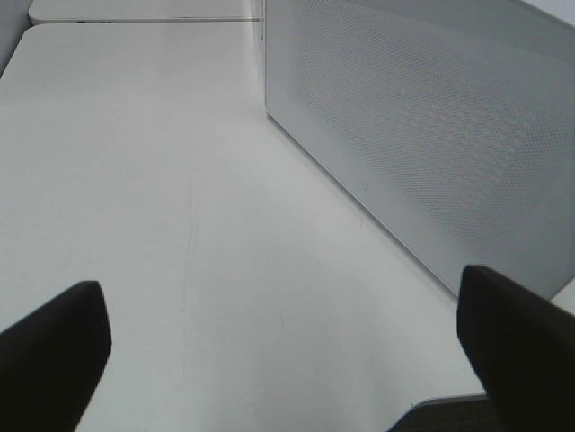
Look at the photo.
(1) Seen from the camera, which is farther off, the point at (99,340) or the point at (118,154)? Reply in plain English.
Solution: Of the point at (99,340) and the point at (118,154), the one farther from the camera is the point at (118,154).
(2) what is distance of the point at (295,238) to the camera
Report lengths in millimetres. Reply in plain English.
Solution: Relative to the camera, the point at (295,238) sits at a depth of 427 millimeters.
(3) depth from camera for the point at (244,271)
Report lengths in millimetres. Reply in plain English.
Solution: Along the camera's viewing axis, the point at (244,271) is 402 millimeters out.
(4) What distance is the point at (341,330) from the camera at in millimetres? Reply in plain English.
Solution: In camera coordinates, the point at (341,330) has a depth of 368 millimeters.
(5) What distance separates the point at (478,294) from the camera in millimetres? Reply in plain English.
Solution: The photo places the point at (478,294) at a depth of 110 millimeters.
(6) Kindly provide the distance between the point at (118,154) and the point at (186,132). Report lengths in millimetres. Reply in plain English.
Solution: The real-world distance between the point at (118,154) and the point at (186,132) is approximately 79 millimeters.
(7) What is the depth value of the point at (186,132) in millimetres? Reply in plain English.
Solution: The point at (186,132) is at a depth of 521 millimeters.
